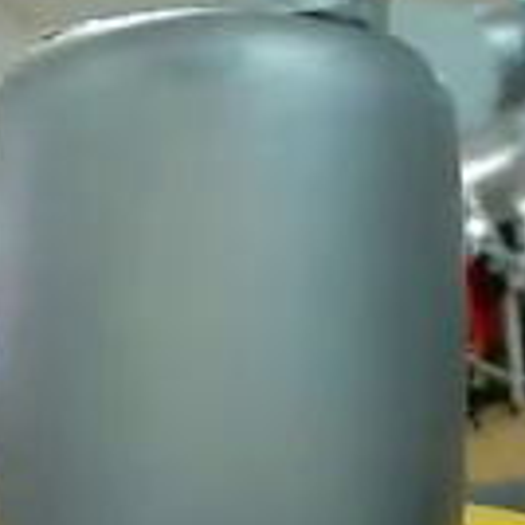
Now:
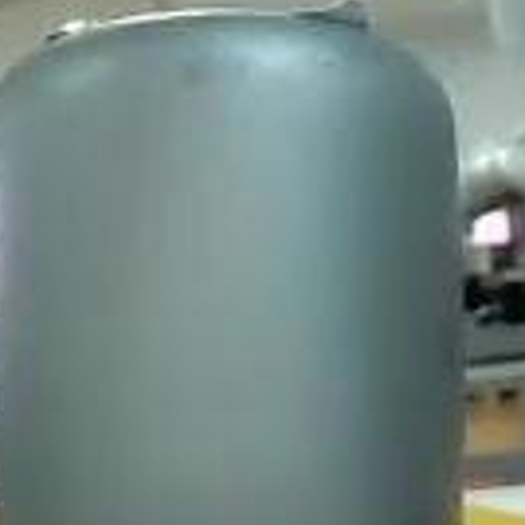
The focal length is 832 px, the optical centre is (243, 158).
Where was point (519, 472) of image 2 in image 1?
out of view
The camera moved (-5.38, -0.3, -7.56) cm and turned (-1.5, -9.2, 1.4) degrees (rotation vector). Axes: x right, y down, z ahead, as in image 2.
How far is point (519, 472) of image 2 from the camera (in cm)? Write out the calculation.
Same point in image 1: out of view, so can't triangulate
Depth by eye ≈ 72.9 cm
